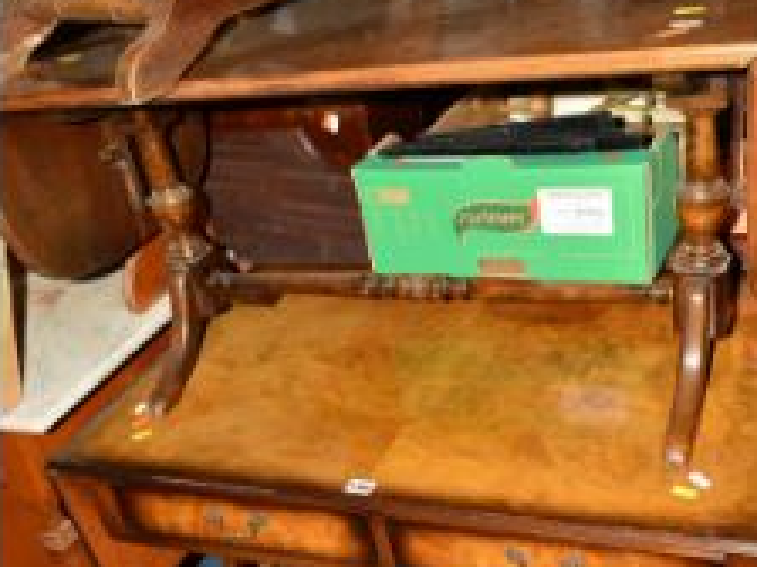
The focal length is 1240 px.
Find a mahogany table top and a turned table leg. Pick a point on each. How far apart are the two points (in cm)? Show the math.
Mahogany table top: pixel (481, 25), depth ≈ 123.1 cm
Turned table leg: pixel (697, 275), depth ≈ 128.1 cm
Offset across the image ≈ 33.2 cm
Depth offset = 128.1 − 123.1 = 5.0 cm
Straight-line distance = √(offset across the image² + depth offset²) = √(33.2² + 5.0²) = 33.6 cm
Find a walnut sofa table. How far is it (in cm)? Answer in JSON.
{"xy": [471, 497], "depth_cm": 126.7}
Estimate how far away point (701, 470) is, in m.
1.241
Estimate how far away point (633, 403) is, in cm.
135.0
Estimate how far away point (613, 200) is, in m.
1.293
